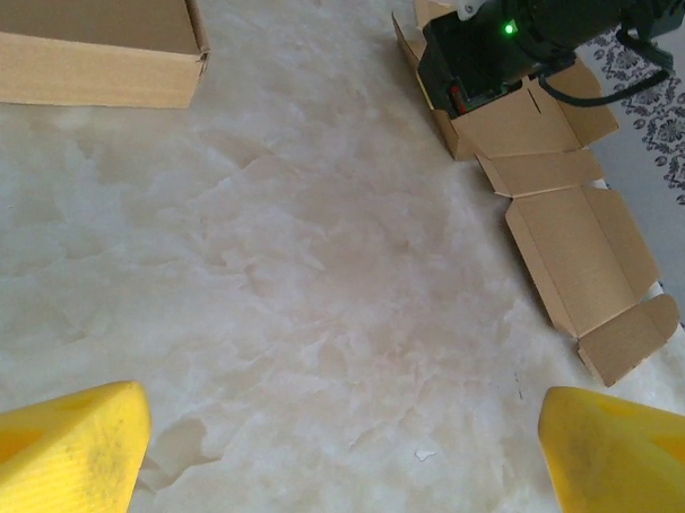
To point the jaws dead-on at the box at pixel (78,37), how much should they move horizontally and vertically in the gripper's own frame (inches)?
Go 5.5 in to the left and 2.7 in up.
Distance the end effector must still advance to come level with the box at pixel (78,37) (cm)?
18.7 cm.
